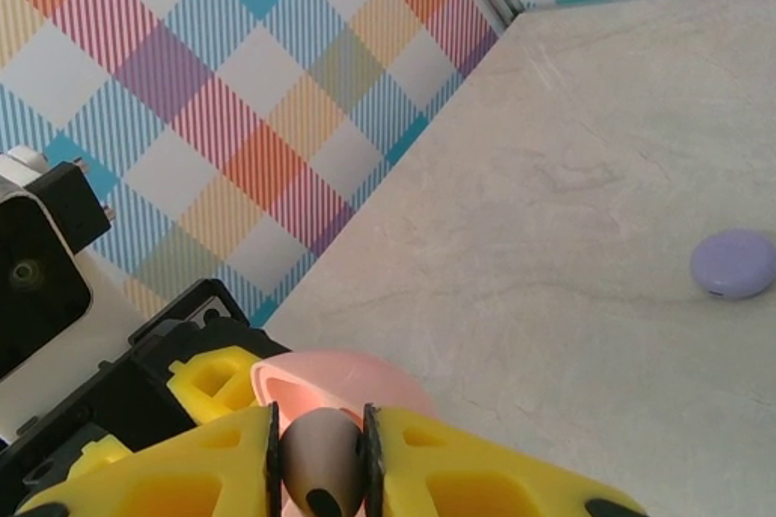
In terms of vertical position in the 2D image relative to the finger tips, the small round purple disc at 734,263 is further up.
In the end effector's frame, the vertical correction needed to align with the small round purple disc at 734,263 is 12cm down.
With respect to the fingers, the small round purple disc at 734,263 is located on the right.
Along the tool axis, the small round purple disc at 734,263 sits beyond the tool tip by 26cm.
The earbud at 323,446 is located 1cm from the end effector's fingertips.
